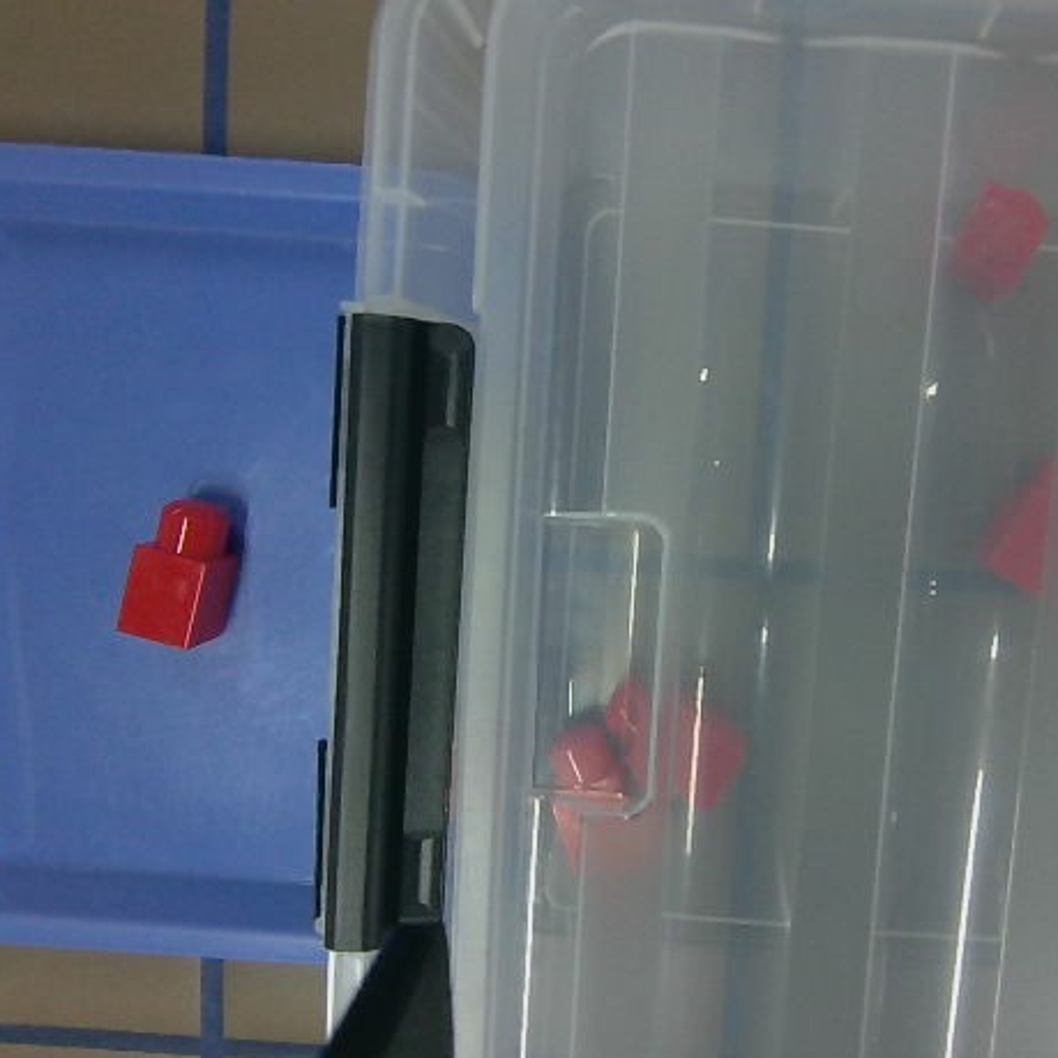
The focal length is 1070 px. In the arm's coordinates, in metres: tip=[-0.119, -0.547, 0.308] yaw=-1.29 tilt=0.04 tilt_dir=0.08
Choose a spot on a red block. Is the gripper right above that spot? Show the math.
Red block: at (180, 577)
Where the gripper would land: (715, 636)
Gap right in the picture ≈ -0.217 m
Gap up in the picture ≈ 0.033 m
Picture right, in the arm's axes = (cos(yaw), sin(yaw)) = (cos(-1.29), sin(-1.29)) = (0.277, -0.961)
Picture up, in the arm's axes = (-sin(yaw), cos(yaw)) = (0.961, 0.277)
Move = gap right · picture right + gap up · picture up = -0.217 · (0.277, -0.961) + 0.033 · (0.961, 0.277) = (-0.028, 0.218) m
New position = tip + move = (-0.119, -0.547) + (-0.028, 0.218) = (-0.147, -0.329) m
Length of the move = √((-0.028)² + 0.218²) = 0.220 m
Lined up (within 0.02 m)? 0.220 ≥ 0.02, so no
